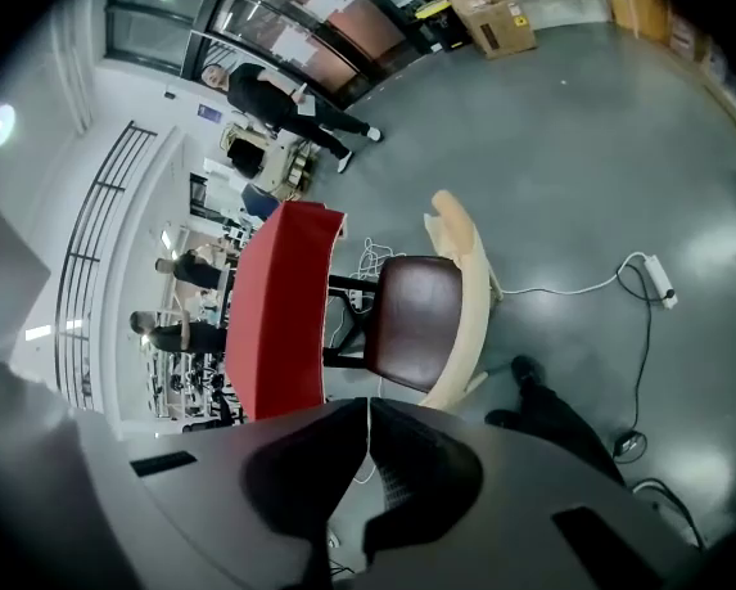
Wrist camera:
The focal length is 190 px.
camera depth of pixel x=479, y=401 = 28.0 in
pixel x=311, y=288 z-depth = 23.4 in
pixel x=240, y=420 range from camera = 104.2 in
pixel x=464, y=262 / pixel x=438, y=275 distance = 12.6 in
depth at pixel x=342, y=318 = 56.7 in
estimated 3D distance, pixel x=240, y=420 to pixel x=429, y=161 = 170.7 in
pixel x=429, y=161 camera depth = 46.0 in
